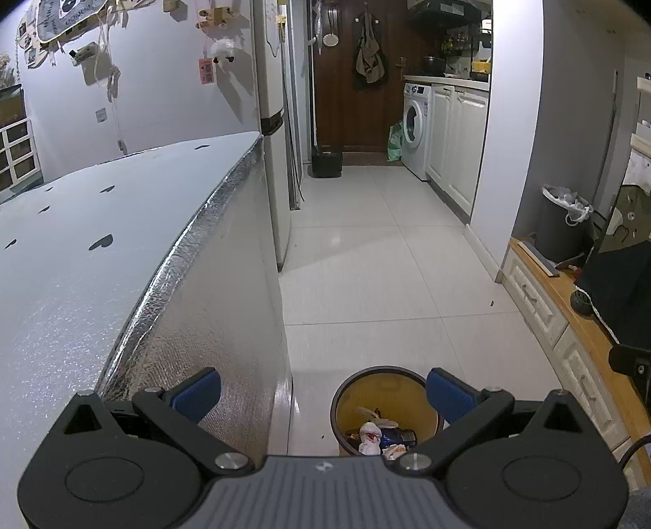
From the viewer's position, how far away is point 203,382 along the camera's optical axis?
0.370 feet

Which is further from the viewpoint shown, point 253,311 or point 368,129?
point 368,129

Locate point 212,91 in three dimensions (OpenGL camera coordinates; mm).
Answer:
(-404, 641, -954)

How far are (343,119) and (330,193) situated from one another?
1.176 metres

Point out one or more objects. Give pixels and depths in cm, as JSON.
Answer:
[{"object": "round bin", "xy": [345, 394], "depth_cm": 67.3}, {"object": "foil-wrapped counter", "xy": [116, 260], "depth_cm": 19.5}]

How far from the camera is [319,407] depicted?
2.881 ft

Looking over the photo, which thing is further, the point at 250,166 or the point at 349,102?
the point at 349,102

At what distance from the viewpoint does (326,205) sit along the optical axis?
207.9 centimetres

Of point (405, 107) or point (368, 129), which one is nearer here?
point (405, 107)

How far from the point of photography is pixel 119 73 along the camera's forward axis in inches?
33.41

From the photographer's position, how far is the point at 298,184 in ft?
7.088

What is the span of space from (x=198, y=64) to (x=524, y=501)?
1252 millimetres

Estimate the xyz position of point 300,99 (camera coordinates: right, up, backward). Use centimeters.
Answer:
(-22.6, 154.9, -260.8)

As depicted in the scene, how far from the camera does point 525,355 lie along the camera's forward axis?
99.5 centimetres

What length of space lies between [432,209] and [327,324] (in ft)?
4.220

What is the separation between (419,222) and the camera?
188.0 cm

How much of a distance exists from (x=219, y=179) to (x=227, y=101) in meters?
0.864

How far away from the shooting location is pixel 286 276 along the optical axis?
143.3 cm
